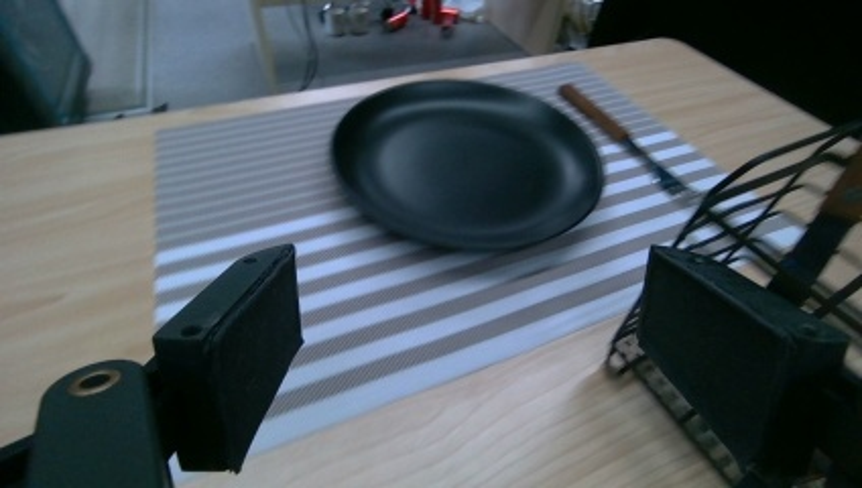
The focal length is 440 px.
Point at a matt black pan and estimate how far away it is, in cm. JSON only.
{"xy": [468, 167], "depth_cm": 35.8}
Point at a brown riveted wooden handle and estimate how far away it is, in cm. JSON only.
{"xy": [570, 94], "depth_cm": 44.5}
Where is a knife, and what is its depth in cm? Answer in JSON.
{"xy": [669, 181], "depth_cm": 36.8}
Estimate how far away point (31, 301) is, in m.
0.260
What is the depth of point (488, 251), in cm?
28.4
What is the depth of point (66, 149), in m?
0.358
